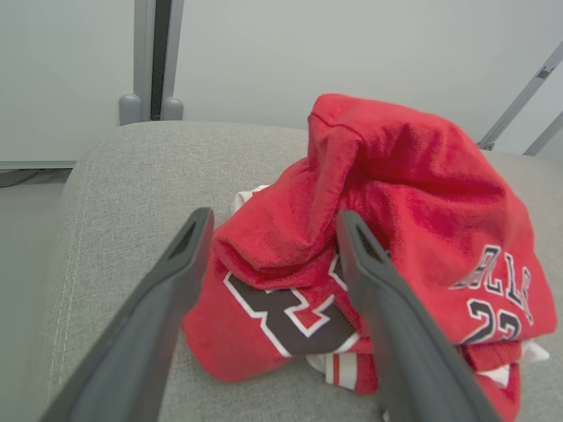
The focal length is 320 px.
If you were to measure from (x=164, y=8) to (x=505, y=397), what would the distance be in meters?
0.630

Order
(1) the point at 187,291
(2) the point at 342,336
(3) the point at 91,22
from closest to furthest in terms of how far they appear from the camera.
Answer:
(1) the point at 187,291
(2) the point at 342,336
(3) the point at 91,22

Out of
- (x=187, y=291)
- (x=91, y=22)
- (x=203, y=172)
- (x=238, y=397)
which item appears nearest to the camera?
(x=187, y=291)

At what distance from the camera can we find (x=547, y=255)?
1.168 ft

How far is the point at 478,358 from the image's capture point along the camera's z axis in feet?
0.487

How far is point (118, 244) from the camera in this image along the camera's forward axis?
23.7cm

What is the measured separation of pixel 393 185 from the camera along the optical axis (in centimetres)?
13.8

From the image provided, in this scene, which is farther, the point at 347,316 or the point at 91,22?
the point at 91,22

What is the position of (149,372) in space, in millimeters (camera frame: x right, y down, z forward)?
(-27, 33, 63)

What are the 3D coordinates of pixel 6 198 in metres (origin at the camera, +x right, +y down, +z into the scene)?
(-0.566, -0.026, 0.623)

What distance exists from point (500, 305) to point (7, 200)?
32.15 inches

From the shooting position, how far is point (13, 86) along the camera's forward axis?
502 mm

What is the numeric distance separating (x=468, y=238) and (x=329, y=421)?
0.128 meters

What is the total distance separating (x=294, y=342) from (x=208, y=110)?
627mm

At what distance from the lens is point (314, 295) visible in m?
0.142

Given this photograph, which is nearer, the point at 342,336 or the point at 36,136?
the point at 342,336

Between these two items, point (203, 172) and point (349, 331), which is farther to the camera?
point (203, 172)

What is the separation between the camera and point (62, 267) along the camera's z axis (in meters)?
0.234

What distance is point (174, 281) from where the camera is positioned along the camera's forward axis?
0.077m

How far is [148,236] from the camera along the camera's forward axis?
0.242m

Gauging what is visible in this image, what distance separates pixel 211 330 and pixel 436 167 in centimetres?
12.9

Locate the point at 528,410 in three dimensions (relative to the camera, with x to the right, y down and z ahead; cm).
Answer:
(17.4, 14.1, 21.8)

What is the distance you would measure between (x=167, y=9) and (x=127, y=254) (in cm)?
46.4
